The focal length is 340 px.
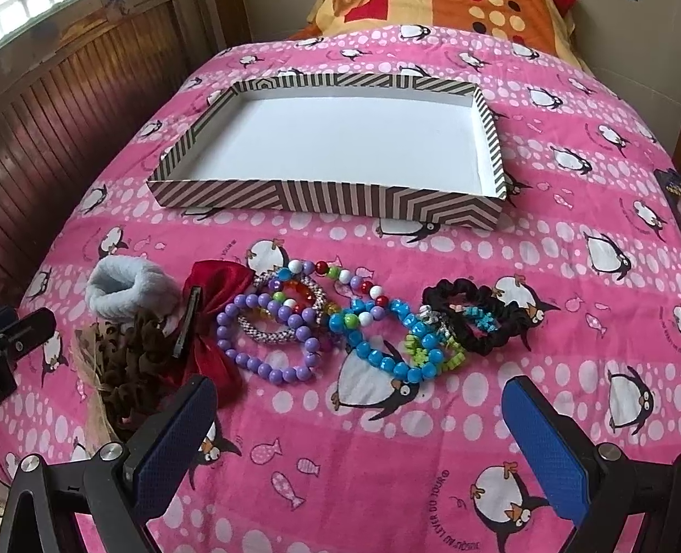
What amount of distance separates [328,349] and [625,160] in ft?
1.441

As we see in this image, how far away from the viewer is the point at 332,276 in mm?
240

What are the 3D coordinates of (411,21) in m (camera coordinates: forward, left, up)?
(0.479, -0.123, 0.466)

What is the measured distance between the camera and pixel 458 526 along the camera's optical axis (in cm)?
14.4

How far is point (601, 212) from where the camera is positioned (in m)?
0.268

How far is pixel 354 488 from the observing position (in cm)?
16.6

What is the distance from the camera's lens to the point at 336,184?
0.252 m

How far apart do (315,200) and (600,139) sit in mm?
390

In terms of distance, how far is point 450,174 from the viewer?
0.992 feet

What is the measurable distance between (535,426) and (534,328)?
15.2cm

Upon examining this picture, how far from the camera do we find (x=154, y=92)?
0.585 meters

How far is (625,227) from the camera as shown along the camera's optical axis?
25.5 centimetres

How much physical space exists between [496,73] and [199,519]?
24.16 inches

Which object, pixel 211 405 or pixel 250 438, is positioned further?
pixel 250 438

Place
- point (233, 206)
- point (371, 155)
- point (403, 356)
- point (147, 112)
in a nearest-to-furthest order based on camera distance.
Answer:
point (403, 356)
point (233, 206)
point (371, 155)
point (147, 112)

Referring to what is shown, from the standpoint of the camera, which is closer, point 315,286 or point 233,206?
point 315,286

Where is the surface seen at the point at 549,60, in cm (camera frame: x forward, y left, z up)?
(41.8, -35.7, 38.0)

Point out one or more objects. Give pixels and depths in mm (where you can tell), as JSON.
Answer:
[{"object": "black scrunchie", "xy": [476, 315], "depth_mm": 211}, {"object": "purple bead bracelet", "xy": [269, 338]}, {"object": "brown scrunchie", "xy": [140, 359], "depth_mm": 189}, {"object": "red bow clip", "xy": [210, 315], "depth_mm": 225}, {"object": "blue bead bracelet", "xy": [389, 343]}, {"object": "empty striped box", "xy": [330, 197], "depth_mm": 265}]
